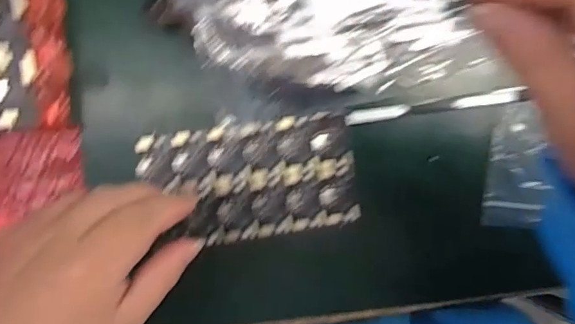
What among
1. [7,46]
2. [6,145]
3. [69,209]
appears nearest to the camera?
[69,209]

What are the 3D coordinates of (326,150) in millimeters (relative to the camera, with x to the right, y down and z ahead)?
(26, -8, 332)

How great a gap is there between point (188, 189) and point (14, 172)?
10.7 centimetres

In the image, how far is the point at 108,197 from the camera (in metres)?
0.23

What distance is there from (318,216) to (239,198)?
0.174ft

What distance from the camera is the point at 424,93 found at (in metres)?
0.33

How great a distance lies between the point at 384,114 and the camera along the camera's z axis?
0.33 metres

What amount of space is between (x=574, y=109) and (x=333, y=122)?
0.19m

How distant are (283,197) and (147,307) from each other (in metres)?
0.12

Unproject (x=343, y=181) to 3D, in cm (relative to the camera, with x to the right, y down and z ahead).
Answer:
(3.7, 1.3, 33.4)

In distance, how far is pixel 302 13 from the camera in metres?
0.32

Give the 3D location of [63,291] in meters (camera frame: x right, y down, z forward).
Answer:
(-0.088, 0.051, 0.200)

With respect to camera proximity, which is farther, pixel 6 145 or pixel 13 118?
pixel 6 145

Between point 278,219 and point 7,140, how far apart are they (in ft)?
0.57

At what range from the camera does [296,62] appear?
0.32 meters

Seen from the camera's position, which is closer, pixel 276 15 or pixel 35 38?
pixel 35 38

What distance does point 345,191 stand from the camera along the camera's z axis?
0.34 m

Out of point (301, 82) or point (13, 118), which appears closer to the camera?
point (13, 118)

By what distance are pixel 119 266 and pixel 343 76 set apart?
18.4cm

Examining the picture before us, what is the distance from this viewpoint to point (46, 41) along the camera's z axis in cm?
28.7

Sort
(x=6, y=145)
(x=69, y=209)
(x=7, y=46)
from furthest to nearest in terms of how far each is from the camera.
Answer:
1. (x=6, y=145)
2. (x=7, y=46)
3. (x=69, y=209)

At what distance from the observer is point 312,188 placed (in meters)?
0.33

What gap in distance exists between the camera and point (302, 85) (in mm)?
320
